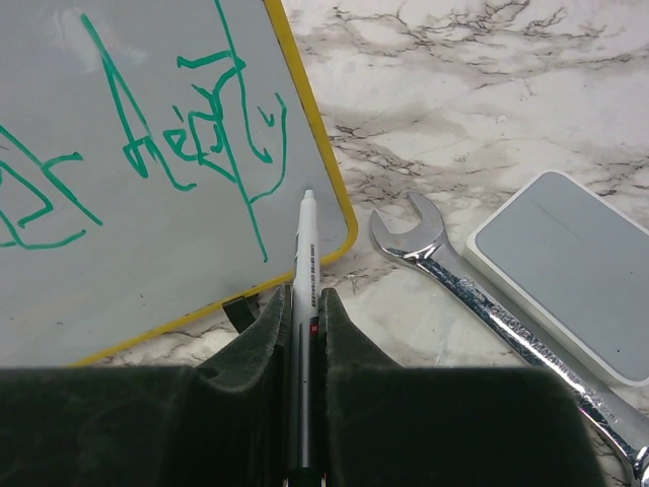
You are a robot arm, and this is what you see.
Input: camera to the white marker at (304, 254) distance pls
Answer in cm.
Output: about 15.4 centimetres
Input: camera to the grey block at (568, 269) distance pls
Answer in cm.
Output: about 19.9 centimetres
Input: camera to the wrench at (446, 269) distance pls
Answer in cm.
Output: about 22.8 centimetres
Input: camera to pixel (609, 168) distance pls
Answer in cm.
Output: about 23.6 centimetres
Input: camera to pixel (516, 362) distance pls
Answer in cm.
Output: about 20.8 centimetres
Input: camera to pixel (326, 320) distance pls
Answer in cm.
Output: about 11.2 centimetres
